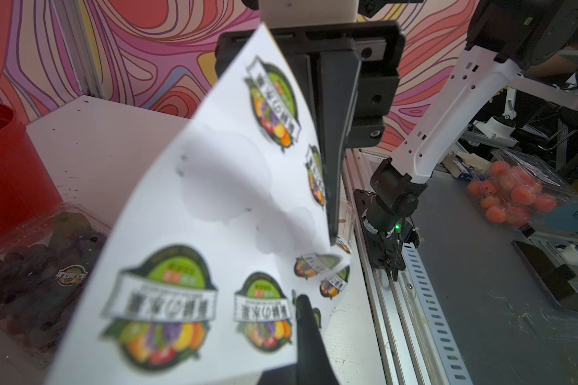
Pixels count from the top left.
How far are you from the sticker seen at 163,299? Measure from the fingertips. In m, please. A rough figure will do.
0.06 m.
